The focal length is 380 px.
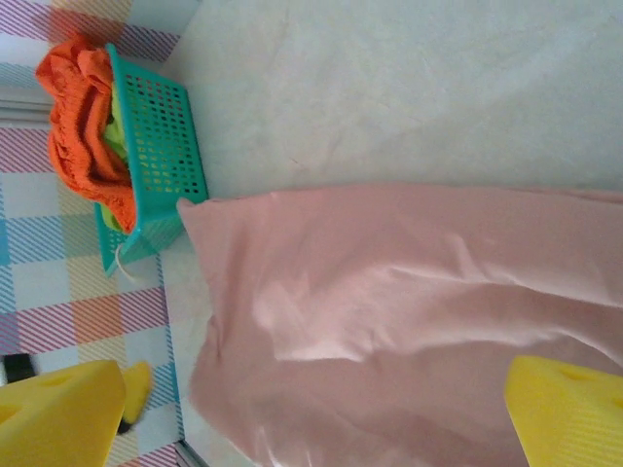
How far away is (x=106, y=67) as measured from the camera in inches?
19.25

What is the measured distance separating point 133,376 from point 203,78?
382 mm

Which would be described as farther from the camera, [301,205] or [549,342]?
[301,205]

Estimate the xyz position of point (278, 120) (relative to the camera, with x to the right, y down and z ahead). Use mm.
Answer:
(-28, -114, 381)

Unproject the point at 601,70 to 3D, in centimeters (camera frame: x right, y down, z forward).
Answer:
(13.1, -7.4, 17.0)

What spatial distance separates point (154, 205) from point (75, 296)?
429 millimetres

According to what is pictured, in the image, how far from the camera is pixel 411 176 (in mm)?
258

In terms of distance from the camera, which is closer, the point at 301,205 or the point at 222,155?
the point at 301,205

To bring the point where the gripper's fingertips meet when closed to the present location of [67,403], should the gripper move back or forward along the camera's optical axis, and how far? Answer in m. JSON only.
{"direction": "back", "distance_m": 0.019}

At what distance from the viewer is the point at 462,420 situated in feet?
0.79

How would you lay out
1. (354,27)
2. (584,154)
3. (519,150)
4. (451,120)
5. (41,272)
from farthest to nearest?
(41,272) → (354,27) → (451,120) → (519,150) → (584,154)

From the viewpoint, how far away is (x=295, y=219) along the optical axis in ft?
1.06

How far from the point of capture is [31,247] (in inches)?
28.53

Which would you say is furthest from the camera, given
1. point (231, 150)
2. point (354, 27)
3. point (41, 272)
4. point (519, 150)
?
point (41, 272)

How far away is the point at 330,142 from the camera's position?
32.2cm

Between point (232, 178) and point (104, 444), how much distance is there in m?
0.41

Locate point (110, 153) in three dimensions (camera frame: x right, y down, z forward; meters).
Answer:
(-0.272, -0.113, 0.525)

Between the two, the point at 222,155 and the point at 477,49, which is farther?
the point at 222,155

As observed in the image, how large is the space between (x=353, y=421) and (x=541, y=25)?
29.6 cm

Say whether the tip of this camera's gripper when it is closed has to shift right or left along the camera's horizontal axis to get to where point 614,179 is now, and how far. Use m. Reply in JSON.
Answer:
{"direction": "right", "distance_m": 0.136}

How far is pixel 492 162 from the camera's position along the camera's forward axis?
0.21m

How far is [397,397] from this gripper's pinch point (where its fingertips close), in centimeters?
21.1

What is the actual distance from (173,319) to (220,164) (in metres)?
0.39

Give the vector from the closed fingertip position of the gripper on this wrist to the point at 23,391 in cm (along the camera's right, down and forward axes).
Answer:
(-5.7, -0.4, -1.9)

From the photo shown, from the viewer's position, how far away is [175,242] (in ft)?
2.26

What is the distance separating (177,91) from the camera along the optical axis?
550 millimetres

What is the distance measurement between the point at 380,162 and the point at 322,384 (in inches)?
8.11
